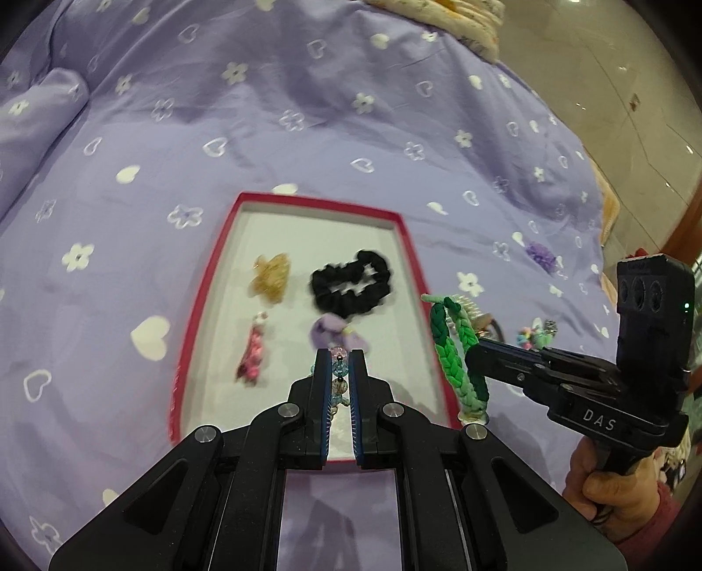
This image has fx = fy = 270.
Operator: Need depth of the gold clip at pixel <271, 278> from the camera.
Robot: 238 mm
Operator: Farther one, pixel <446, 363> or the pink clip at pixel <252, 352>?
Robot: The pink clip at pixel <252, 352>
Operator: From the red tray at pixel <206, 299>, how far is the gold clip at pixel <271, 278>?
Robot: 62 mm
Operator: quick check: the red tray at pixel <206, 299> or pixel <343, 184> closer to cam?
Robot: The red tray at pixel <206, 299>
